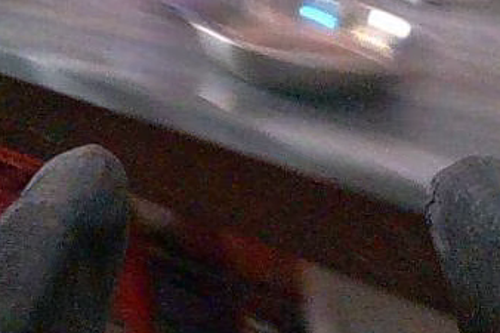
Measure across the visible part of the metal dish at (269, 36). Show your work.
Real size ≈ 12.9 cm
Edges: (194, 26), (402, 55)
Apparent size = √((402 - 194)² + (55 - 26)²) = 210 px
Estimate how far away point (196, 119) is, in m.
0.289
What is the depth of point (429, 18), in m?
0.515
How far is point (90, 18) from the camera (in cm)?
40.0
